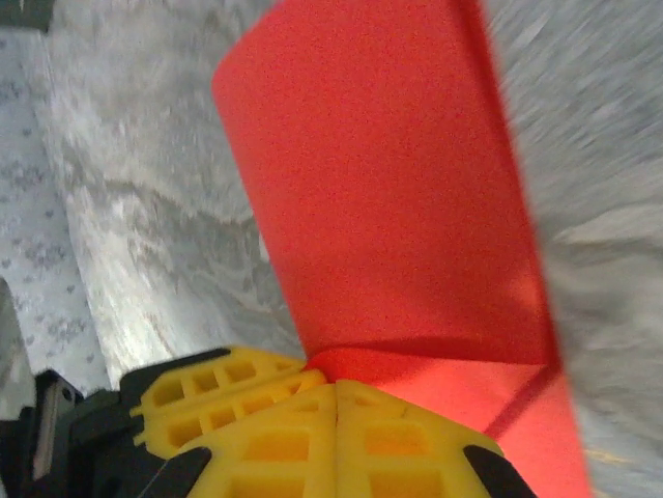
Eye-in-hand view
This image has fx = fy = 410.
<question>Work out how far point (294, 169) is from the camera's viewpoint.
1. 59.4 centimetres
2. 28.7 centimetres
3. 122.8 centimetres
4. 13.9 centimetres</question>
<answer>4</answer>
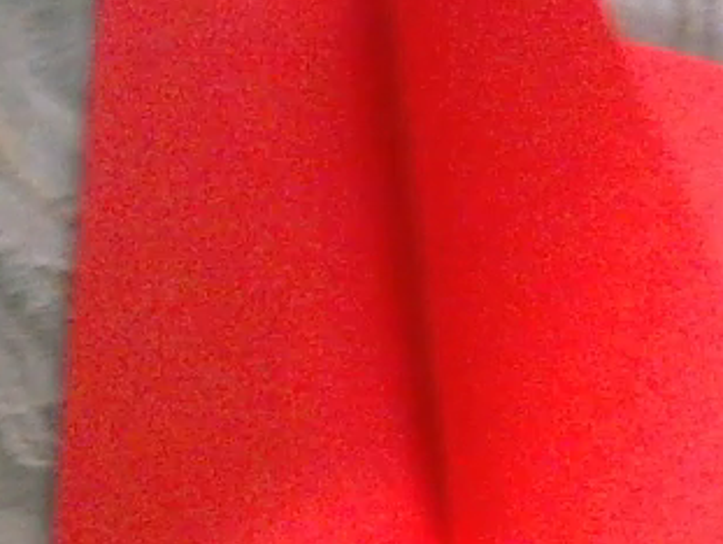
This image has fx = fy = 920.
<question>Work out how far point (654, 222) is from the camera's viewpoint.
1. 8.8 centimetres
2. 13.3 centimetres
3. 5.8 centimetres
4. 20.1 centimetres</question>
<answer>1</answer>
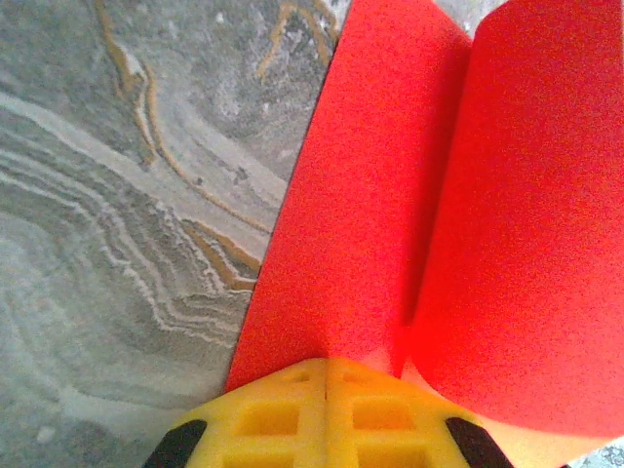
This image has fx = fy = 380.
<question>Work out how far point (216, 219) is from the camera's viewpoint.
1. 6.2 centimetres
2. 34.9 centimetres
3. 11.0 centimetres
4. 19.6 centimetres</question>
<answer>1</answer>
